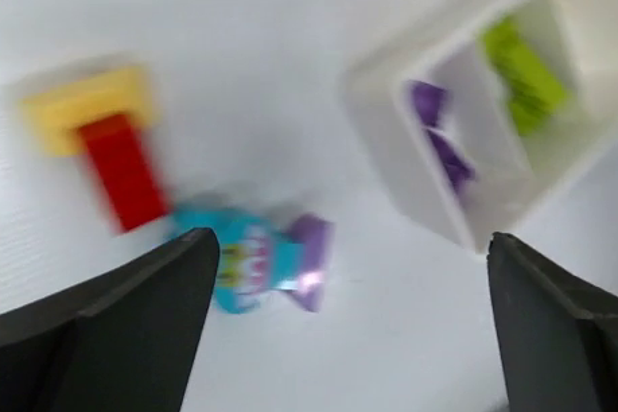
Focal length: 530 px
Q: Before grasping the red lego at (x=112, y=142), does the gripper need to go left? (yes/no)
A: Yes
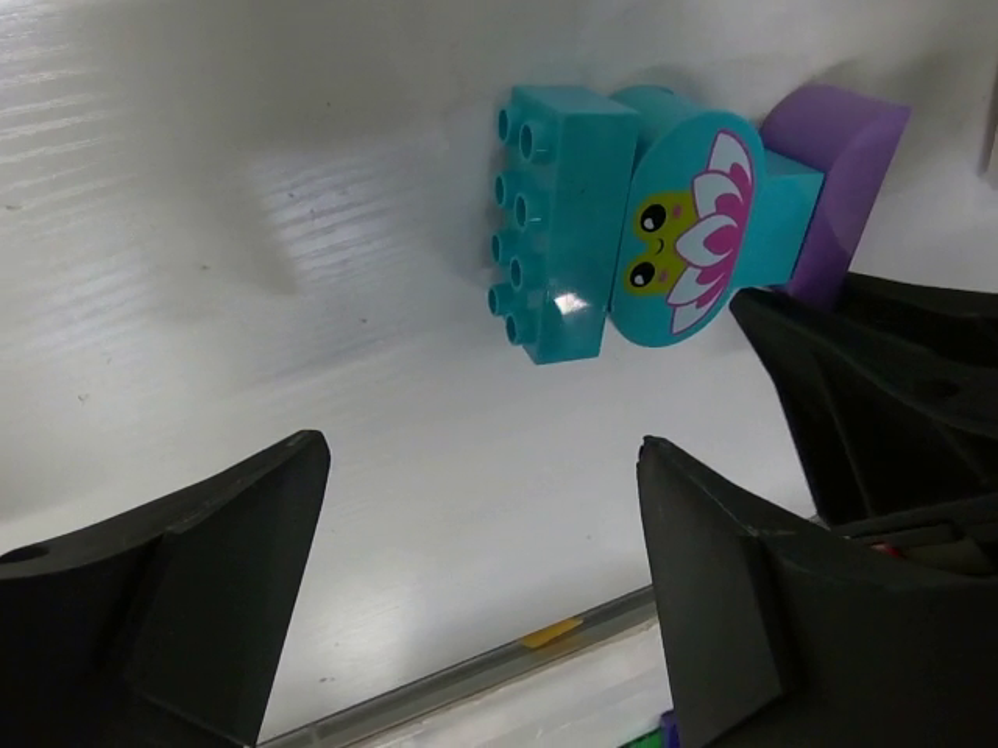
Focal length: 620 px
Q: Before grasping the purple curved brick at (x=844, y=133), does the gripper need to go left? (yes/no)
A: No
